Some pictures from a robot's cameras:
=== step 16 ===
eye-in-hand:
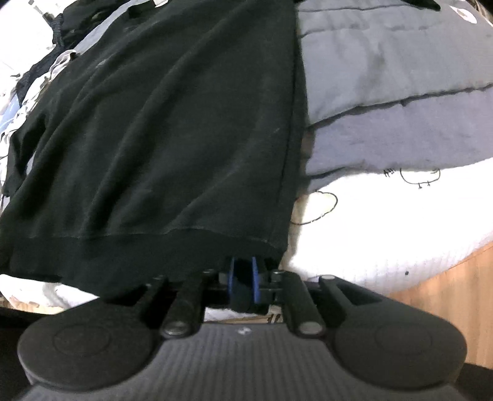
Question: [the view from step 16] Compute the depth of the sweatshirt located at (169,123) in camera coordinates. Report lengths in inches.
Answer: Around 8.2 in

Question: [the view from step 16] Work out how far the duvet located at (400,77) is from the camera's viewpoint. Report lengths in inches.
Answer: Around 6.5 in

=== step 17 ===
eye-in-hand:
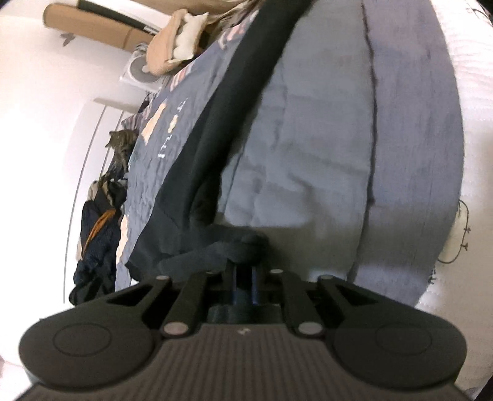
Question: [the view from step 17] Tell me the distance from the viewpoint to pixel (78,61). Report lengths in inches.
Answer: Around 49.8 in

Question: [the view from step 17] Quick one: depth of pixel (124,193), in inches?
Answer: Around 38.8 in

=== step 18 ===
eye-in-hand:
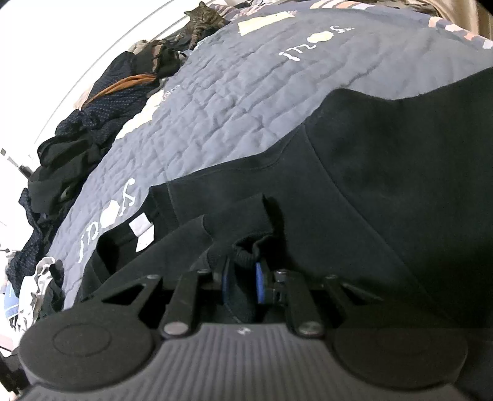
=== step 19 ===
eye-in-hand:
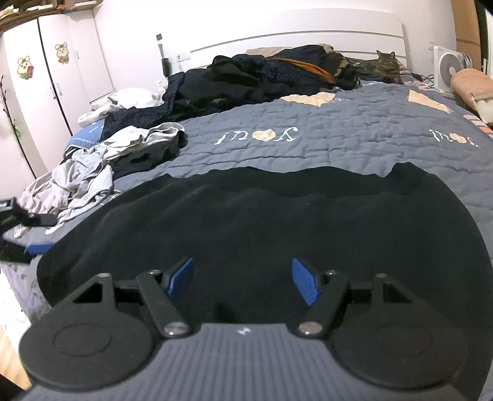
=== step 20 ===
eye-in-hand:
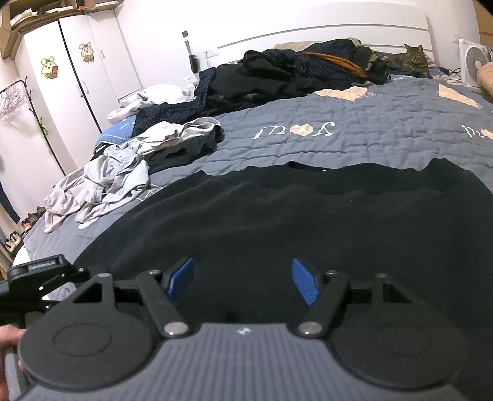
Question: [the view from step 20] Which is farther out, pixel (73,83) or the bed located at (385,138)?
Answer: Pixel (73,83)

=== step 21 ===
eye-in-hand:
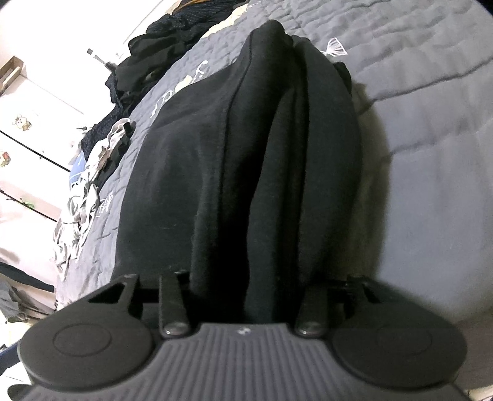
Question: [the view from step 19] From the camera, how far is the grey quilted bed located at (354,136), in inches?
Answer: Around 17.8 in

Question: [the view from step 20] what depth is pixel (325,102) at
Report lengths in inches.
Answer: Around 25.8 in

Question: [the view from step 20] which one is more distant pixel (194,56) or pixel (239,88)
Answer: Pixel (194,56)

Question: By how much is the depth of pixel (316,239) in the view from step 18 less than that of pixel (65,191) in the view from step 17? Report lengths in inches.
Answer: 48.9 in

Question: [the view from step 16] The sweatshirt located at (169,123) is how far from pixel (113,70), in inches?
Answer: Around 7.2 in

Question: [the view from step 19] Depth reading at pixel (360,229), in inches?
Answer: Around 8.7 in

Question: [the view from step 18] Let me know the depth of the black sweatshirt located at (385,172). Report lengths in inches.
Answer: Around 5.0 in

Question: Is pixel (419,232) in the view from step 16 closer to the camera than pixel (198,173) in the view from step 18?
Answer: Yes

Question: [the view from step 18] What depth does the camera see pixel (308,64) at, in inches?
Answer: Around 11.9 in

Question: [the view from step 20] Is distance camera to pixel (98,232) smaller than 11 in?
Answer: No

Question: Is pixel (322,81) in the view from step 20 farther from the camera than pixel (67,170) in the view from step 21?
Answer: No

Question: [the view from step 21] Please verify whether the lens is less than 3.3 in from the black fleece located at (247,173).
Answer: No

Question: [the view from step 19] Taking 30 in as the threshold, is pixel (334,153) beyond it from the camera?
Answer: No

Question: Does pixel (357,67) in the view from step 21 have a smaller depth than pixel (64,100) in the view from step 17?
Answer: Yes

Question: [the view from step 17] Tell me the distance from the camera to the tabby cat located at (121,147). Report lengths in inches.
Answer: Around 47.2 in

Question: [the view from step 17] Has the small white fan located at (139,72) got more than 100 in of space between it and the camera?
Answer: No

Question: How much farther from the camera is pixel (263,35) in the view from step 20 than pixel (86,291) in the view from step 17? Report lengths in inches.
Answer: 25.0 in

